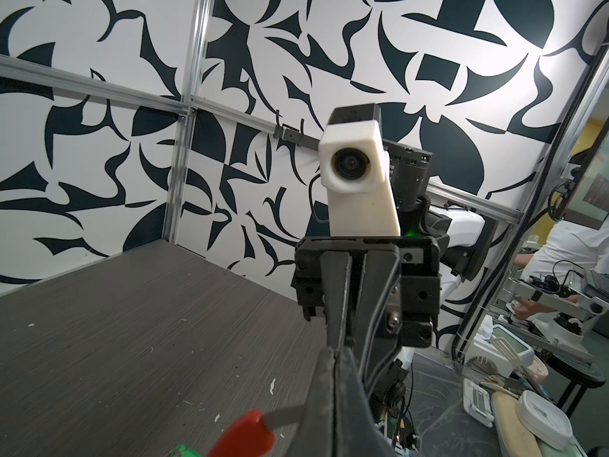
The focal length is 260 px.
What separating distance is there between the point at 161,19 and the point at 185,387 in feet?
2.663

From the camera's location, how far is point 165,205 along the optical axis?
0.934 metres

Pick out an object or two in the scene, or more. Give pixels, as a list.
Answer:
- green tag (186, 450)

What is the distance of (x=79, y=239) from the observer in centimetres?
72.0

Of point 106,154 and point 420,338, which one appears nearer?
point 420,338

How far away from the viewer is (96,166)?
69.4 cm

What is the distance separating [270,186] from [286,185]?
0.055 m

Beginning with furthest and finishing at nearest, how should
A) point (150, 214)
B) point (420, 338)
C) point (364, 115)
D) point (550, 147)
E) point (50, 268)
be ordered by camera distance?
point (150, 214) > point (50, 268) > point (550, 147) > point (420, 338) > point (364, 115)

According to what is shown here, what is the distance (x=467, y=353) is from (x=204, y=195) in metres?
0.958

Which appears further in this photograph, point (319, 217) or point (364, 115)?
point (319, 217)

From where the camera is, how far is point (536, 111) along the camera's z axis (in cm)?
55.8

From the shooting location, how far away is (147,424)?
43.7 centimetres

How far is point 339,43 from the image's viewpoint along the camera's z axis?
67.4cm

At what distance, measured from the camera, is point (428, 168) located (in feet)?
0.722

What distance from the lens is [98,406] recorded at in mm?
447

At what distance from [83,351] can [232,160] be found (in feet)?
1.835

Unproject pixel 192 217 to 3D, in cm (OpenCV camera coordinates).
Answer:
(-38.6, -3.9, 95.2)

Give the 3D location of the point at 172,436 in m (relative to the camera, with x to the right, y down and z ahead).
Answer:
(-0.198, 0.297, 0.430)
